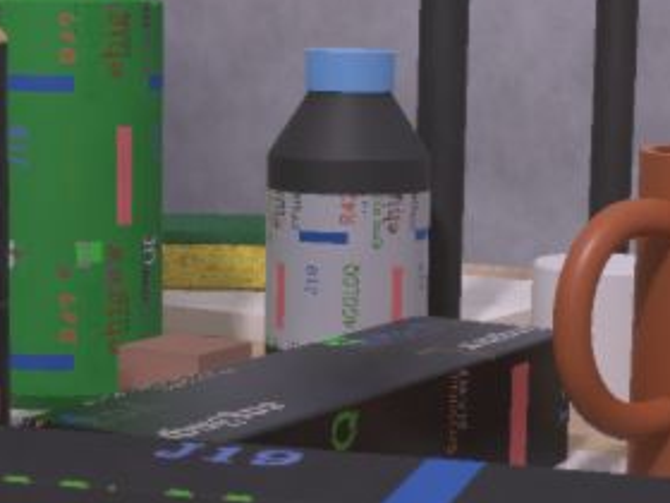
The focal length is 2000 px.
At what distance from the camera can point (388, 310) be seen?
25.62 inches

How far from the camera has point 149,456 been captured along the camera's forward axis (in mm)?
381

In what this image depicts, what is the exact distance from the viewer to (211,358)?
1.862 ft

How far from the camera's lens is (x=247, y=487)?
358 millimetres

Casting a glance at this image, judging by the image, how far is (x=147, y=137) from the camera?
2.038 ft

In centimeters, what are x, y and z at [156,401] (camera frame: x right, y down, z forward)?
(-4.0, 3.4, 44.7)

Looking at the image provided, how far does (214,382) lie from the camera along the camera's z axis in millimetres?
471

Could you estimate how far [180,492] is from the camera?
0.355 m

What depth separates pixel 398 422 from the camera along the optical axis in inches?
18.60

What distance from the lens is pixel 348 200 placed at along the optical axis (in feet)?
2.109
